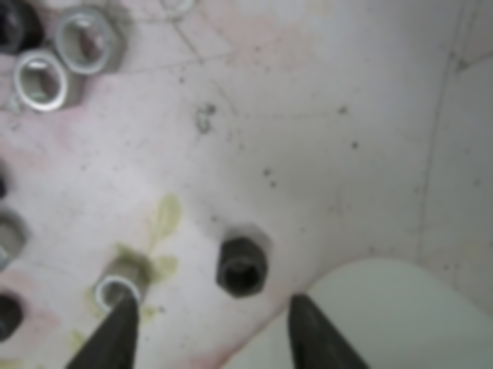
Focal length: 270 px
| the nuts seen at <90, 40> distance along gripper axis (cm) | 6 |
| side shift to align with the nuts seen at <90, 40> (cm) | left 5 |
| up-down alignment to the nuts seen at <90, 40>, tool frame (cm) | up 8 |
